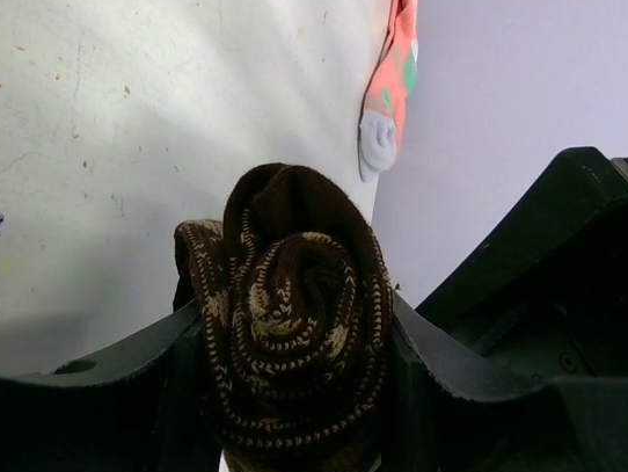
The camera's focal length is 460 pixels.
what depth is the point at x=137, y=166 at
around 16.8 centimetres
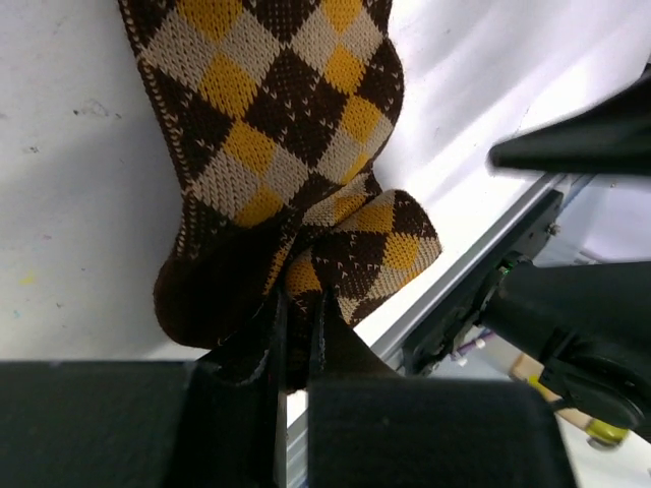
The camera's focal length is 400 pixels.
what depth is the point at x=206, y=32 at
around 8.6 centimetres
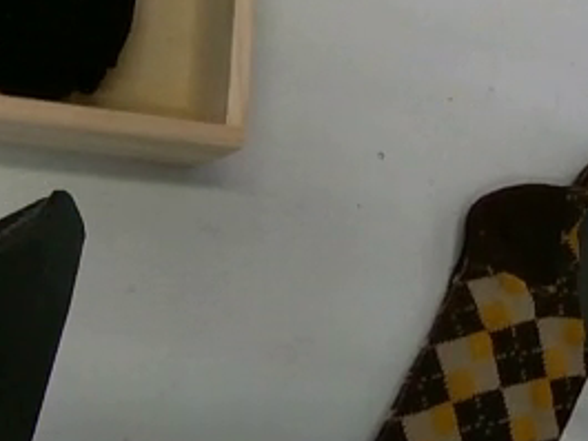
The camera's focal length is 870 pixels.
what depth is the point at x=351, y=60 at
around 34.6 centimetres
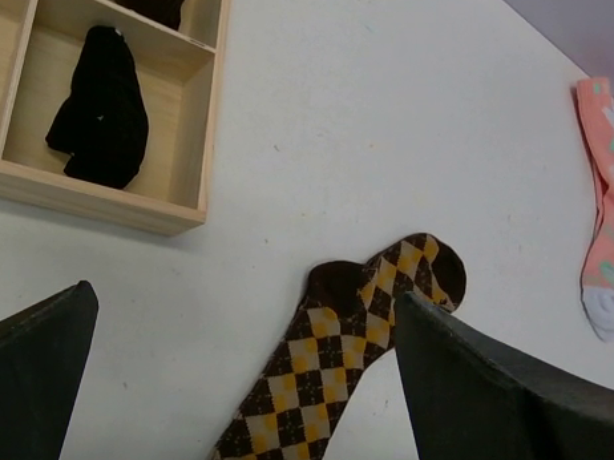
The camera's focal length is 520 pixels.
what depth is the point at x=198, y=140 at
around 31.7 centimetres
